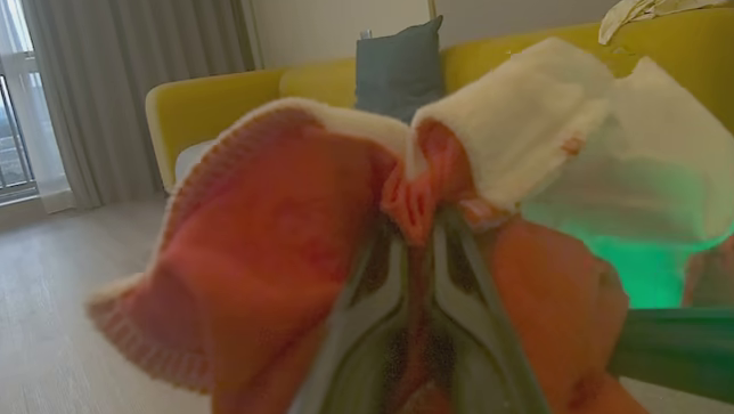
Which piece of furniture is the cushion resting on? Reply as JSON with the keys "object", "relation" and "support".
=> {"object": "cushion", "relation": "on", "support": "sofa"}
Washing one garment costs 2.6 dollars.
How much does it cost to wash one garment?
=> 2.6 dollars
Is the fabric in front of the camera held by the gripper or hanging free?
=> Held by the gripper
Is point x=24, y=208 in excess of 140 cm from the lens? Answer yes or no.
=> Yes.
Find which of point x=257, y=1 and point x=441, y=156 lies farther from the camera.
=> Point x=257, y=1.
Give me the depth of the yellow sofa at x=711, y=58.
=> 118 cm.
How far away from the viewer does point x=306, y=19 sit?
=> 323 cm.
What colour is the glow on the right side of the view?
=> Bright green
